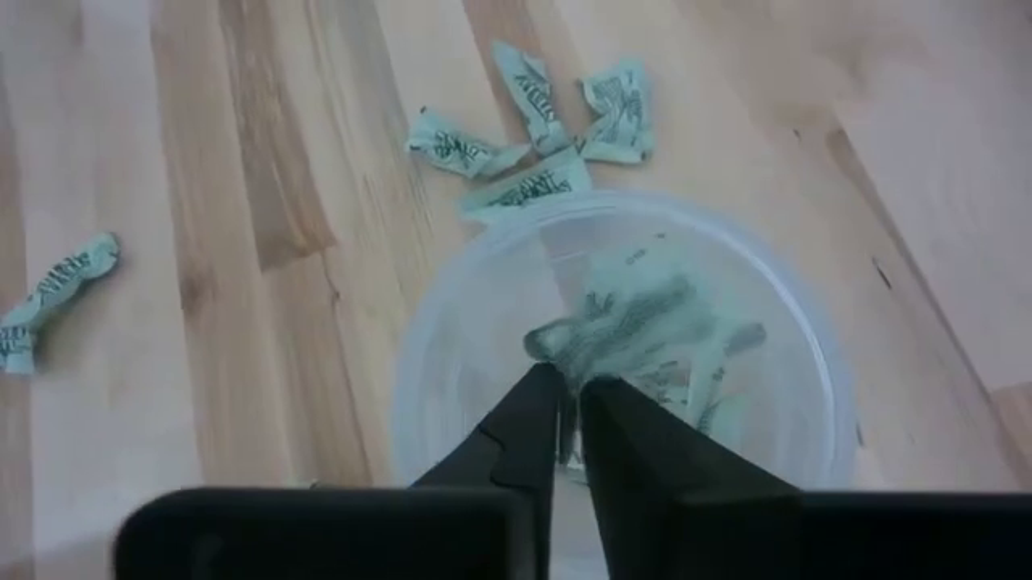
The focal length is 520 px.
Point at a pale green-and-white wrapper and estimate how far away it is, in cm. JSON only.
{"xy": [524, 74], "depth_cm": 23.3}
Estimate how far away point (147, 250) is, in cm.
26.0
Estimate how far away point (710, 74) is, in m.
0.23
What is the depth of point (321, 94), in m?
0.26
